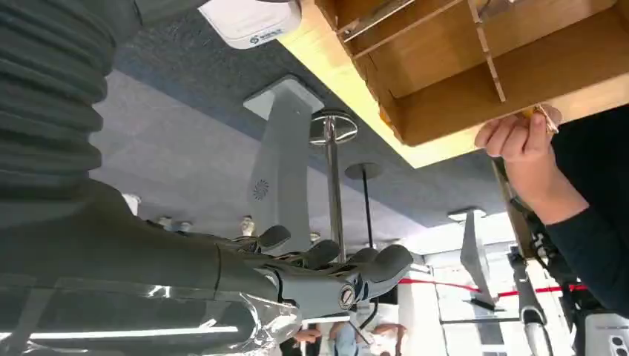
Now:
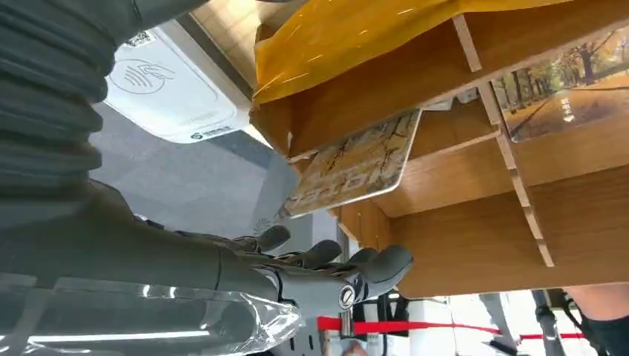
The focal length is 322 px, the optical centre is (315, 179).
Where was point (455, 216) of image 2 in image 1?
[442, 87]
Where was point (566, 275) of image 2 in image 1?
[513, 104]
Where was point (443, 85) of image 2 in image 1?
out of view
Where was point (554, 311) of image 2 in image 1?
[527, 260]
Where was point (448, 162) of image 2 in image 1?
[437, 43]
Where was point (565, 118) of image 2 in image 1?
out of view
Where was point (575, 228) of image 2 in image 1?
[519, 76]
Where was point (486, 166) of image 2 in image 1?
[462, 44]
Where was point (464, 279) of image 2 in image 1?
[450, 123]
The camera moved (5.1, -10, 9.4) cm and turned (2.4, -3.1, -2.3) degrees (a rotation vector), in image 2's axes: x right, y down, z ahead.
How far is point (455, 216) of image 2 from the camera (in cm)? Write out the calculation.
Same point in image 1: (442, 87)
Lens distortion: small
Corrected for the turn = (442, 87) rotated by (-2.4, 3.1, 2.3) degrees = (464, 105)
Shift in y = 105 - 216 = -111 px
Pixels from centre = 105 - 179 = -74 px
Depth = (focal length · move down - pixels from centre · move ahead) / shift = (322 · (-10) - (-74) · 9.4) / (-111) = (-3220 - (-695.6)) / (-111) = -2524.4 / (-111) = 22.7 cm
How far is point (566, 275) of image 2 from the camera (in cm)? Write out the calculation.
Same point in image 1: (513, 104)
Lens distortion: small
Corrected for the turn = (513, 104) rotated by (-2.4, 3.1, 2.3) degrees = (539, 124)
Shift in y = 124 - 275 = -151 px
Pixels from centre = 124 - 179 = -55 px
Depth = (focal length · move down - pixels from centre · move ahead) / shift = (322 · (-10) - (-55) · 9.4) / (-151) = (-3220 - (-517)) / (-151) = -2703 / (-151) = 17.9 cm
